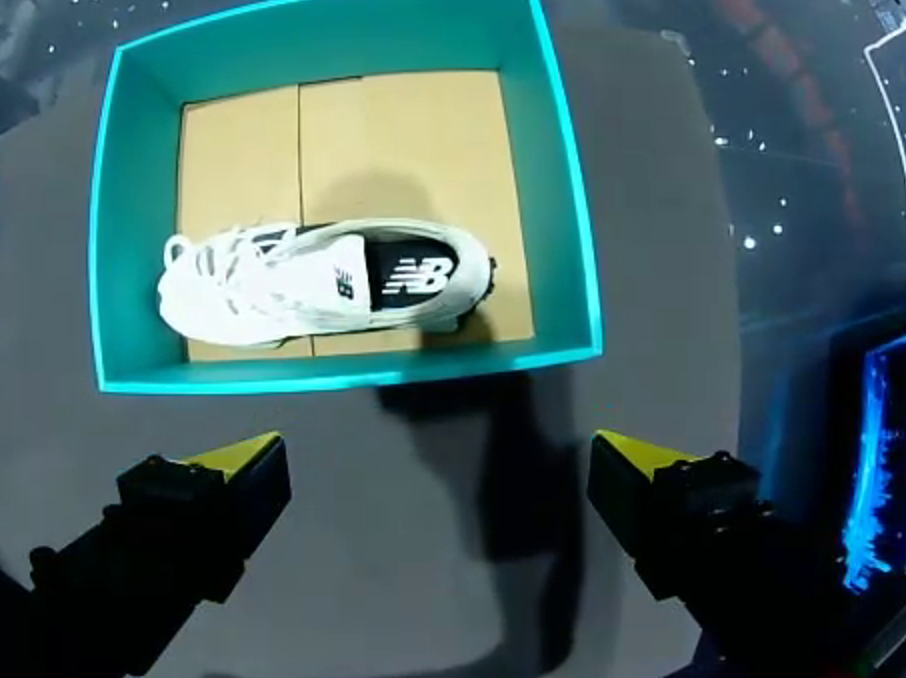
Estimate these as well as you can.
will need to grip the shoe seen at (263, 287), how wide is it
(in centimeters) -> ~7.8 cm
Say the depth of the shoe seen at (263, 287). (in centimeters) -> ~29.9 cm
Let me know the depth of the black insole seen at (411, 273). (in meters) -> ~0.352 m
